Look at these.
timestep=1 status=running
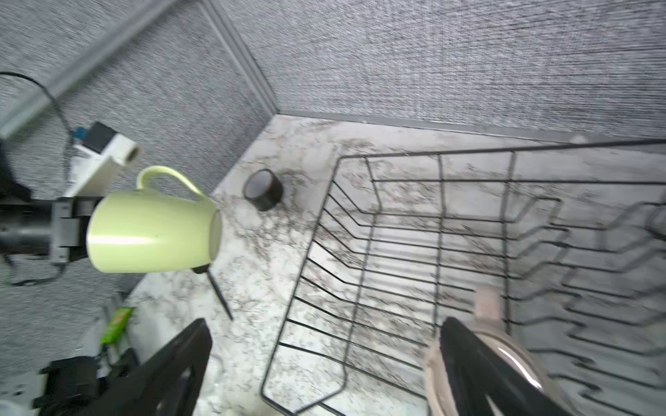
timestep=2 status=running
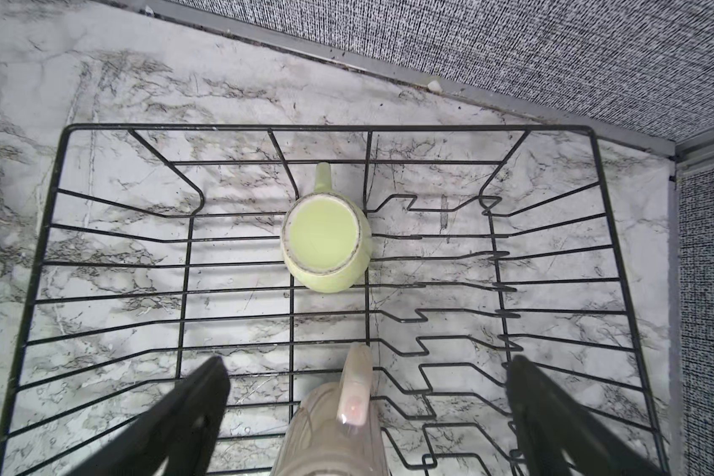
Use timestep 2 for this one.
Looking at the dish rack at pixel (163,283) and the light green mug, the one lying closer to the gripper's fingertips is the light green mug.
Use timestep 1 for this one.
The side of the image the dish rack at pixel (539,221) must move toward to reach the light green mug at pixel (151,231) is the left.
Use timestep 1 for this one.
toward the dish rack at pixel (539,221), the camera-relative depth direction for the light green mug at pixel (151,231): farther
